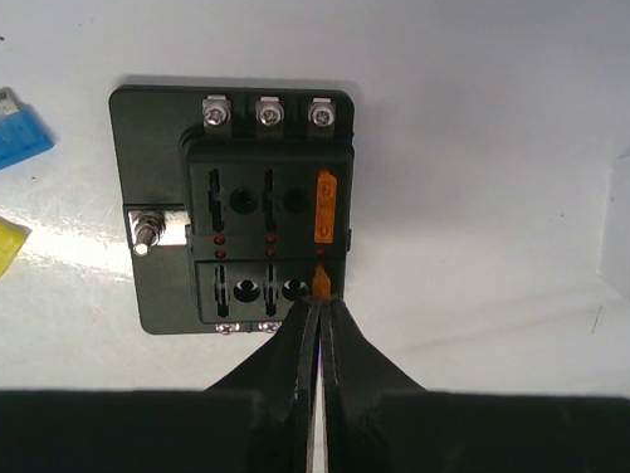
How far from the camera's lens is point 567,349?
0.20m

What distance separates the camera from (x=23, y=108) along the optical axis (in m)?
0.14

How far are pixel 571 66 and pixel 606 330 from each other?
0.11m

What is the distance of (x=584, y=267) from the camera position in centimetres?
18.6

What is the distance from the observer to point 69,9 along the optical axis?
0.437ft

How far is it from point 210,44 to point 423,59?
0.203 ft

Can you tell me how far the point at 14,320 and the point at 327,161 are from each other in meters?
0.12

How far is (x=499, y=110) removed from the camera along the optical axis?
0.16 m

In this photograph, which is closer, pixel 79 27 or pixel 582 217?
pixel 79 27

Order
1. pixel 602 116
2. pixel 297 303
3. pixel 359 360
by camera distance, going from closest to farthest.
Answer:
1. pixel 359 360
2. pixel 297 303
3. pixel 602 116

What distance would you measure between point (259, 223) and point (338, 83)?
0.157 ft

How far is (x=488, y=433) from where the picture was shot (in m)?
0.03

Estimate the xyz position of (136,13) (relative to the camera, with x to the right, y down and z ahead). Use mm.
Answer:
(-48, -60, 135)

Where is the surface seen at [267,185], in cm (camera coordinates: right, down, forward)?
(-1.3, -1.4, 13.9)

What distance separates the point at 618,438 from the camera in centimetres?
3.1

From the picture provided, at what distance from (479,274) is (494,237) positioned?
0.63 inches

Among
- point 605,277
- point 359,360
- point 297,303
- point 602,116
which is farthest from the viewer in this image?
point 605,277

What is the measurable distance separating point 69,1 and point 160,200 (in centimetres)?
5.8

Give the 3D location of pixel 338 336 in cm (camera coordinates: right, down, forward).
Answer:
(0.5, 2.2, 10.7)

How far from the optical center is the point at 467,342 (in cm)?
19.8

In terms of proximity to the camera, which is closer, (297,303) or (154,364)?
(297,303)

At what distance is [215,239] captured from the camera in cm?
14.5

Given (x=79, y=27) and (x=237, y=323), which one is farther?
(x=237, y=323)
